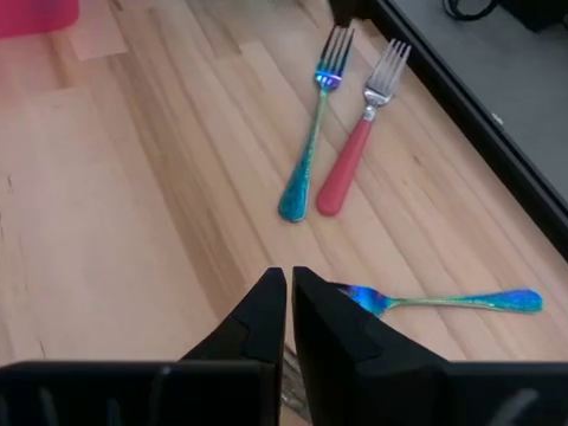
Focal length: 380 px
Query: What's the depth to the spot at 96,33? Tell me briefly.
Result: 0.320 m or so.
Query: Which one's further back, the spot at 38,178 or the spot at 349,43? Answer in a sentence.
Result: It's the spot at 349,43.
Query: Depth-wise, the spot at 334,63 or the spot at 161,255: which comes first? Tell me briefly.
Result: The spot at 161,255, by the look of it.
